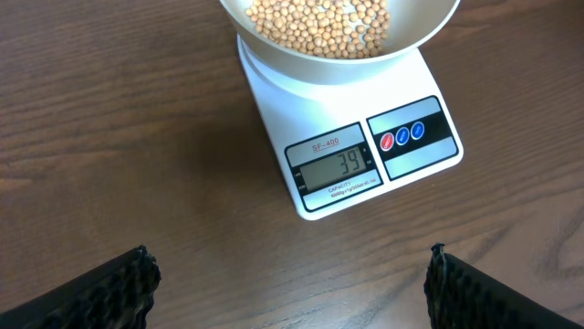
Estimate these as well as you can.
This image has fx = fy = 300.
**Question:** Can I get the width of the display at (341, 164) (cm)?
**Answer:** 2.0 centimeters

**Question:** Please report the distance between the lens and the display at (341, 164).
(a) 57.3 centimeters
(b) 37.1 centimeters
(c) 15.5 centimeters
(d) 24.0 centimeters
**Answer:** d

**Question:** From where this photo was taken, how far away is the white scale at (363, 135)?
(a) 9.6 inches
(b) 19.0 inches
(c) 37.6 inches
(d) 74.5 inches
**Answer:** a

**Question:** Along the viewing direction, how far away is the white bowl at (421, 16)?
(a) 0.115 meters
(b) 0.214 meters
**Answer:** b

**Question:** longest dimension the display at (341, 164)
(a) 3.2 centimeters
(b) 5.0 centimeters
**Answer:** b

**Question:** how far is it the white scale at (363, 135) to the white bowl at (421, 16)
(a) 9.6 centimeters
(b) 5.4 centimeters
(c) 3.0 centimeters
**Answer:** a

